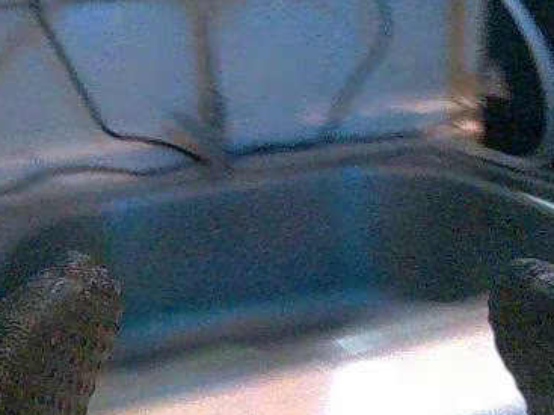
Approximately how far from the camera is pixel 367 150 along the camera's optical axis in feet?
2.534

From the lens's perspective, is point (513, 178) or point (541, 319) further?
point (513, 178)

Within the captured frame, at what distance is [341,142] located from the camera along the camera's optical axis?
31.59 inches

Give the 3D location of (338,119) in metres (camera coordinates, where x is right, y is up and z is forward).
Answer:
(0.078, 0.112, 0.800)

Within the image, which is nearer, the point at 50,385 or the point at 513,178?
the point at 50,385

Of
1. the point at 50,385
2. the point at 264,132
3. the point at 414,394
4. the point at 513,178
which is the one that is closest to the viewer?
the point at 50,385

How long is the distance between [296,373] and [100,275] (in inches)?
8.74

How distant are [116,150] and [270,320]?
0.264m

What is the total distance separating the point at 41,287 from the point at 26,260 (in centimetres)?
49.2

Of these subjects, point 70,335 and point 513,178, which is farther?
point 513,178

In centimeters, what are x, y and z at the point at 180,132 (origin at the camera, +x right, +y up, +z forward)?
(-11.3, 8.7, 71.2)

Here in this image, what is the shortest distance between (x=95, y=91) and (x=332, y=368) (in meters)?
0.479

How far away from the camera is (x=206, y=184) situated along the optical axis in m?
0.678

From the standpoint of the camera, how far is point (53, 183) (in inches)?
26.89

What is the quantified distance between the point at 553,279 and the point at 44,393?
2.73 inches

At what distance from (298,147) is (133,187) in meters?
0.221

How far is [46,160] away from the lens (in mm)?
684

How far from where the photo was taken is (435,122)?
839 millimetres

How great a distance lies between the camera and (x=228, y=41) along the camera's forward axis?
0.718m

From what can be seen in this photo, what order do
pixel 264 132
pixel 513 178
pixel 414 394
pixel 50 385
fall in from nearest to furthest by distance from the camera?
1. pixel 50 385
2. pixel 414 394
3. pixel 513 178
4. pixel 264 132

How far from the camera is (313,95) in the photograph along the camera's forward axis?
778mm

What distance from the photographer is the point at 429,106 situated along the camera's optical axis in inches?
32.93

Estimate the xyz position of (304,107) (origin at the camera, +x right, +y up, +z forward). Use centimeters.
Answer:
(3.3, 12.5, 78.0)
